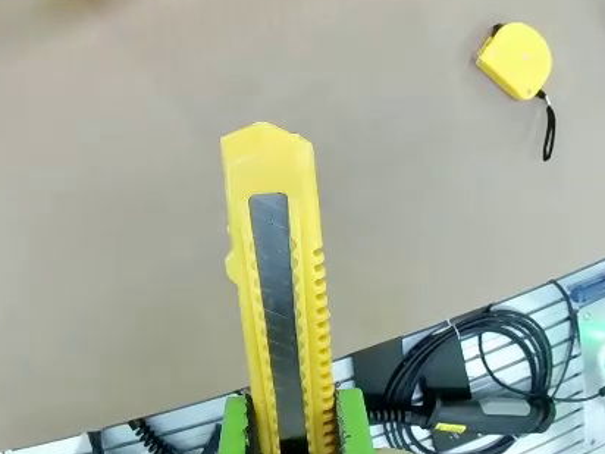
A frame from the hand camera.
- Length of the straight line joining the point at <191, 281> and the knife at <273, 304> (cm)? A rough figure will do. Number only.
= 32
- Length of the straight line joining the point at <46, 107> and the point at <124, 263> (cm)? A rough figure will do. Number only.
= 14
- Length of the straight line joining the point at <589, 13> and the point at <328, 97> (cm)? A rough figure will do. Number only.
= 27
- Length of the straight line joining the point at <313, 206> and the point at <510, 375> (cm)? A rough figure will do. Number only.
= 61
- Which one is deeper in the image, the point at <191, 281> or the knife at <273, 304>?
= point at <191, 281>
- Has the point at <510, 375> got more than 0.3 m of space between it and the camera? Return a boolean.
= True
